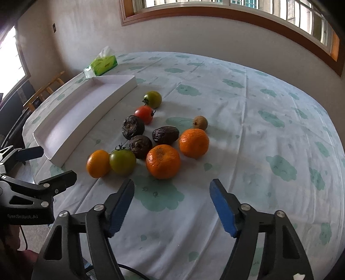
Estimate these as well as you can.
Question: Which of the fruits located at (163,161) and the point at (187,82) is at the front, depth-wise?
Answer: fruits located at (163,161)

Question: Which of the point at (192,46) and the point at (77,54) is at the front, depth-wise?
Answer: point at (192,46)

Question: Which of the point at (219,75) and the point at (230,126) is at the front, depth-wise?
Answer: point at (230,126)

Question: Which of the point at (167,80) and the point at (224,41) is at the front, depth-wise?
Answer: point at (167,80)

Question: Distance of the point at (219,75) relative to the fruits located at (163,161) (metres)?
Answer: 0.344

